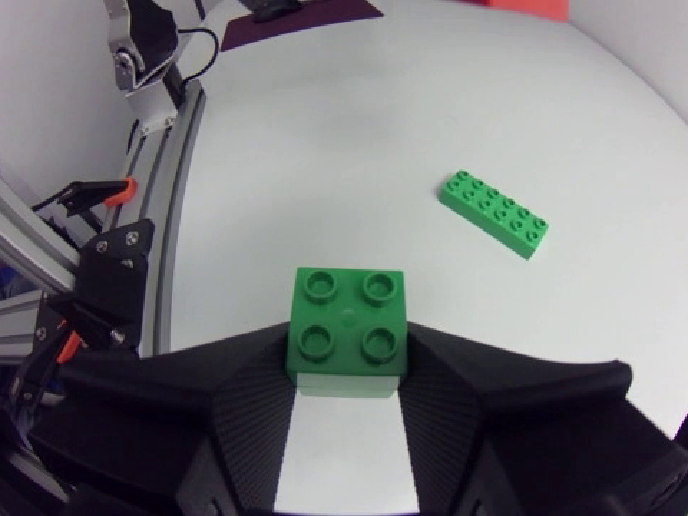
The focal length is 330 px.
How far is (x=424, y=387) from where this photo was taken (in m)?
0.065

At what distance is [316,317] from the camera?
0.087 meters

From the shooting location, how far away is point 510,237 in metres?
0.240

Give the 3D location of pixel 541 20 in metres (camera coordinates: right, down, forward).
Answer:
(0.485, -0.578, 0.532)

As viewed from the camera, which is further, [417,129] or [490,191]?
[417,129]

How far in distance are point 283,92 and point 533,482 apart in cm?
47.0

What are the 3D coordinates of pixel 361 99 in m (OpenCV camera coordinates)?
(0.022, -0.198, 0.375)

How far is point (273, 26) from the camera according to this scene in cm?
57.4

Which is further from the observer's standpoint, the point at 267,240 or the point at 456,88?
the point at 456,88

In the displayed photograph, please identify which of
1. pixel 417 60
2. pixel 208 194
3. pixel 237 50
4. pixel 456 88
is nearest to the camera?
pixel 208 194

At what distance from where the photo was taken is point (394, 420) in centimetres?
19.7

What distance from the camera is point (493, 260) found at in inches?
9.69

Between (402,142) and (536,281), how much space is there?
0.195 metres

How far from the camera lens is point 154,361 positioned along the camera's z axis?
4.6cm

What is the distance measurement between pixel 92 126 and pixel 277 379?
1.839 meters

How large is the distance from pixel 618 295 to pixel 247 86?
0.536m

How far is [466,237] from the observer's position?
260 millimetres

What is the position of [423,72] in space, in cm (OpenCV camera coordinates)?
(11.2, -26.2, 40.0)

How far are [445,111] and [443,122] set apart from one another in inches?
0.97

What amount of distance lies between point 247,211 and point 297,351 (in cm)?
24.3

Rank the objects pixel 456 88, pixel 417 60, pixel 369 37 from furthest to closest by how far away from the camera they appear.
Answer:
1. pixel 369 37
2. pixel 417 60
3. pixel 456 88

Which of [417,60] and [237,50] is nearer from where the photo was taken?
[417,60]

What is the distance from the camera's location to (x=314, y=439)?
0.196 m
